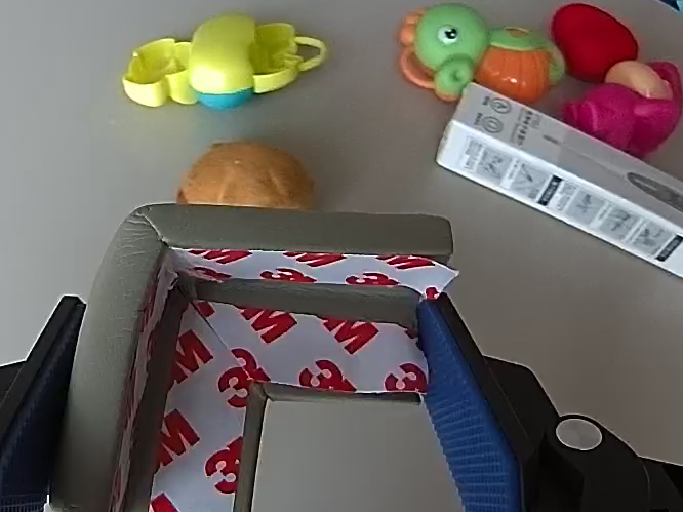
Q1. Setting something down next to the yellow rattle but not between the yellow rattle and the red heart, which side of the yellow rattle should it go, right or left?
A1. Left

Q2. Imagine walking toward the camera from a point far beyond both objects along its line of sight. Which would you reach first, the grey foam corner guard or the yellow rattle?
A2. The yellow rattle

Q3. If this image loads line by line from the bottom up, which of the red heart or the brown plush appears on screen first?
A3. The brown plush

Q4. Which way, right or left, is the wrong direction to pan the camera to centre the yellow rattle?
A4. Right

Q5. Suppose the brown plush and the grey foam corner guard traded spots. Would the brown plush then be farther from the camera than the grey foam corner guard?
A5. No

Q6. Panning which way, right or left, would bring the pink doll through the centre of the view before it exits?
A6. Right

